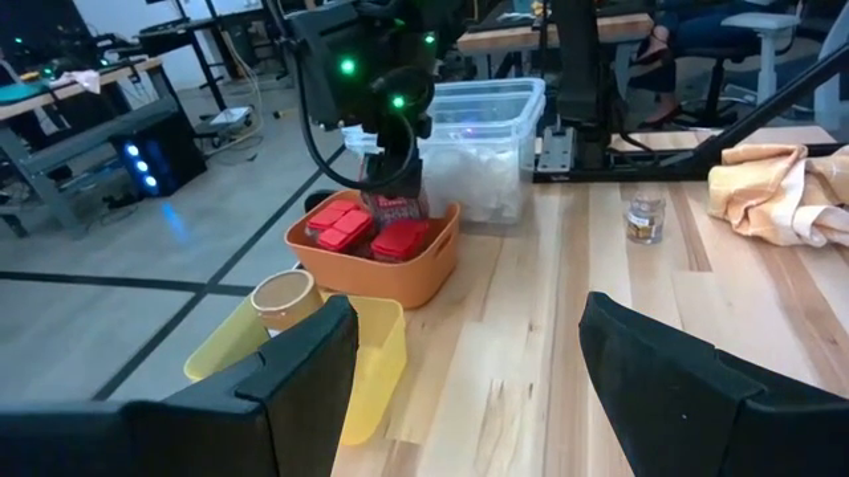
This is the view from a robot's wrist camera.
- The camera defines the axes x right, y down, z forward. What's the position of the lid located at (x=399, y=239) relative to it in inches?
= [-1.3, -0.2, 19.9]
